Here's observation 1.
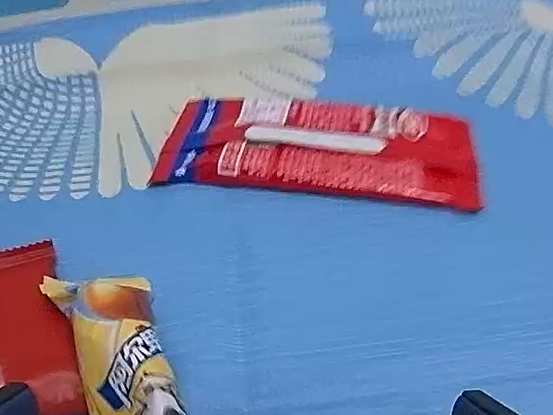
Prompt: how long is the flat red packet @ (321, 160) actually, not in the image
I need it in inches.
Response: 5.5 in

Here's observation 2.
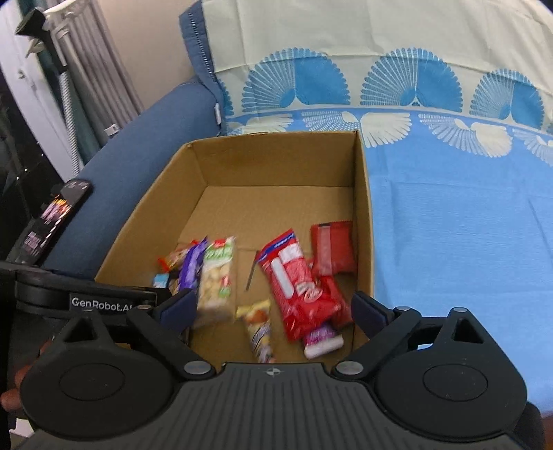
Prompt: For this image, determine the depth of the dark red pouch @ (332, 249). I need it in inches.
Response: 12.2 in

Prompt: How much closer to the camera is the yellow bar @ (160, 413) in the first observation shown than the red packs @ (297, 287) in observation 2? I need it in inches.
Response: 4.5 in

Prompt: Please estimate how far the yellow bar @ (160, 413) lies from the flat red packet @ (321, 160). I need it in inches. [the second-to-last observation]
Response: 5.4 in

